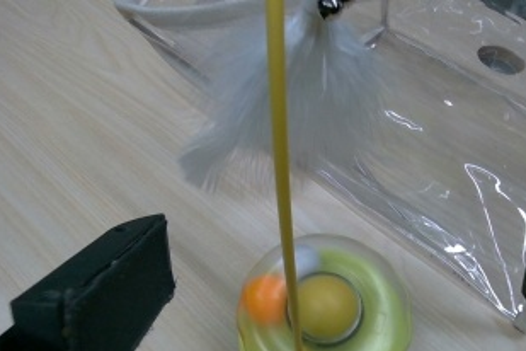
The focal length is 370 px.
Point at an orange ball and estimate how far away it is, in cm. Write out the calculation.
Pixel: (264, 290)
Edges: (263, 275), (263, 324)
Apparent size = 324 − 275 = 49 px
Real size ≈ 2.4 cm
Depth = focal length × real size ÷ apparent size = 370 × 2.4 ÷ 49 = 18.1 cm
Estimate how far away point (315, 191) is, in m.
0.278
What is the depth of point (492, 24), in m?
0.414
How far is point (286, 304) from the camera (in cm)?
17.7
